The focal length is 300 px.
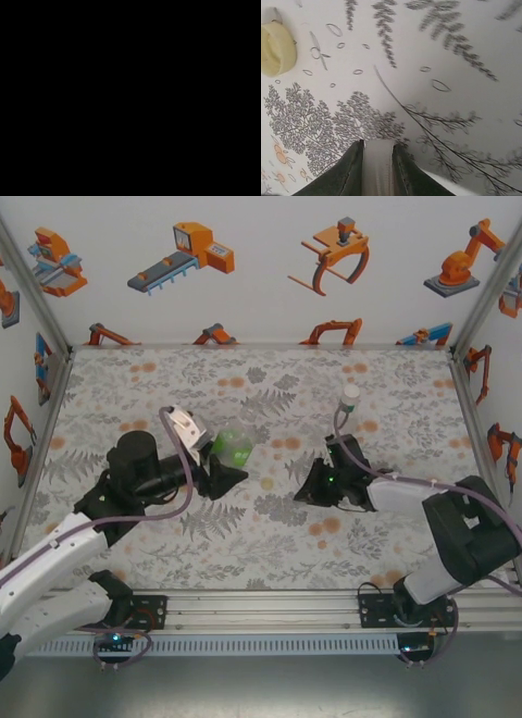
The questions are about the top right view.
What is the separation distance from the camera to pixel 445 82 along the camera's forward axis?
0.121 m

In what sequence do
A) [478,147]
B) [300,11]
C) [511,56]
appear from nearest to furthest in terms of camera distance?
1. [511,56]
2. [478,147]
3. [300,11]

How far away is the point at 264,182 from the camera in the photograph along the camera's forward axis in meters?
0.261

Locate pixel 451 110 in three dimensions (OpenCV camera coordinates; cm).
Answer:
(2.5, 0.5, 12.4)

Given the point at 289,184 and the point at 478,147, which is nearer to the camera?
the point at 478,147

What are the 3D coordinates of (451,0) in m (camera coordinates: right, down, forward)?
(0.021, -0.035, 0.108)

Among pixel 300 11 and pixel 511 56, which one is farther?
pixel 300 11

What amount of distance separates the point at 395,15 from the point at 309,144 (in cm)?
11.1

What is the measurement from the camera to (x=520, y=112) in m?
0.108

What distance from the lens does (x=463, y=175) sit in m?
0.132

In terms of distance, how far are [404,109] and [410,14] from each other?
0.140 feet

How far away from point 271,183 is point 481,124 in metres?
0.205

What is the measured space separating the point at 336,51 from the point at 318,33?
0.014 metres

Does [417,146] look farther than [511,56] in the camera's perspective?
Yes

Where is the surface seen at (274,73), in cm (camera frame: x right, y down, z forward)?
(-6.9, -1.4, 17.3)

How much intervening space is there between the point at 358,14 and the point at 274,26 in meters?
0.056

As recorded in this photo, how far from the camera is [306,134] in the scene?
0.628ft

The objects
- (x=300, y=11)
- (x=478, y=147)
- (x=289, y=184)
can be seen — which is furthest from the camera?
(x=289, y=184)

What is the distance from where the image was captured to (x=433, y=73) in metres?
0.122

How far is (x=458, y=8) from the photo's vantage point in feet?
0.352

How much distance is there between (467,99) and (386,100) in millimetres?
40

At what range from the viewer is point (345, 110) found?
0.161m

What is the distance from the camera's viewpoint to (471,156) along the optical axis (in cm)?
12.6
